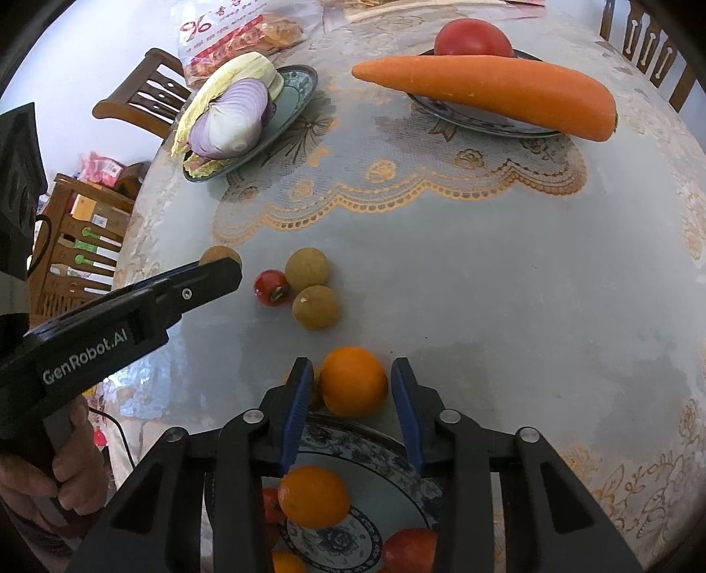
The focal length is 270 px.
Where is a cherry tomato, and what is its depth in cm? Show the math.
Pixel: (271, 287)
Opposite edges: (264, 271), (278, 305)
Size in pixels = √((278 − 264)² + (305 − 271)²) = 37 px
Real size ≈ 2.2 cm
Distance = focal length × real size / size in pixels = 270 × 2.2 / 37 = 16.1 cm
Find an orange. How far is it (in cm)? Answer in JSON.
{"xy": [353, 381], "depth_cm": 11.0}
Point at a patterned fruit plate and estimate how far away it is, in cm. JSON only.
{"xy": [396, 458], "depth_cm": 10.8}
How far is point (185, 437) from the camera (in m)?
0.062
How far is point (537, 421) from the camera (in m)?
0.103
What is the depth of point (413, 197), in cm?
15.5
